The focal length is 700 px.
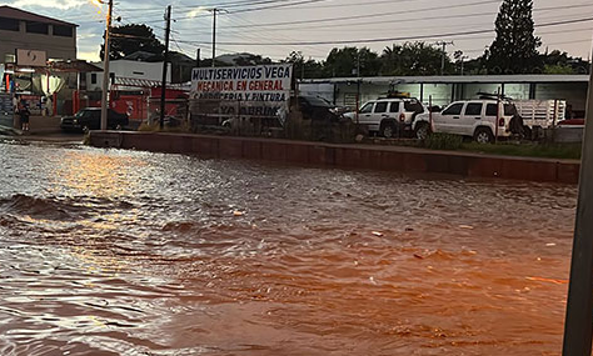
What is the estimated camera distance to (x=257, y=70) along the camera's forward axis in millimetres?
29290

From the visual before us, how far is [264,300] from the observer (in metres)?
6.02

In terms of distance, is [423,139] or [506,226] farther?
[423,139]

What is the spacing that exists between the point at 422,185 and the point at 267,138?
39.8 feet

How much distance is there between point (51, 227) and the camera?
9.31 meters

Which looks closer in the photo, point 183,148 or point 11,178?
point 11,178

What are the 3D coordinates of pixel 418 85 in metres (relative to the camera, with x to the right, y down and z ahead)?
(8.37, -6.34, 48.30)

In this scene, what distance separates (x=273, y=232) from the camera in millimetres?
9454

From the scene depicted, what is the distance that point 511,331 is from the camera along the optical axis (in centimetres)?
527

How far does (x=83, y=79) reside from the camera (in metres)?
60.4

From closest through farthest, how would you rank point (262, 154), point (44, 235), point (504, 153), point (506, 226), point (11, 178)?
point (44, 235)
point (506, 226)
point (11, 178)
point (504, 153)
point (262, 154)

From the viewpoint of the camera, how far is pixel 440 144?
22977 millimetres

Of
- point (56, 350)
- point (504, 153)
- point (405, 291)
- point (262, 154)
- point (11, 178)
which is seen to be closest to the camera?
point (56, 350)

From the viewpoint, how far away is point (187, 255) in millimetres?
7810

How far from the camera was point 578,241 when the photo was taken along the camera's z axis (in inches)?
77.9

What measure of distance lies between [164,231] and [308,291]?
3566mm

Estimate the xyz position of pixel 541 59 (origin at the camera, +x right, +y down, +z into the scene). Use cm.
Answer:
(2282, -1107, 6590)

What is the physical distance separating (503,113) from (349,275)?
62.0 ft

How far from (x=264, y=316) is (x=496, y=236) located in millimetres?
5175

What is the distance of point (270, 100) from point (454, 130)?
7602 millimetres

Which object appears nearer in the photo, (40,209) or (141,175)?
(40,209)

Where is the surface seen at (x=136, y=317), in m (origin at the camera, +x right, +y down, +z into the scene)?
(-1.22, 1.07, 5.32)

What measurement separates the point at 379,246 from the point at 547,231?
3061mm
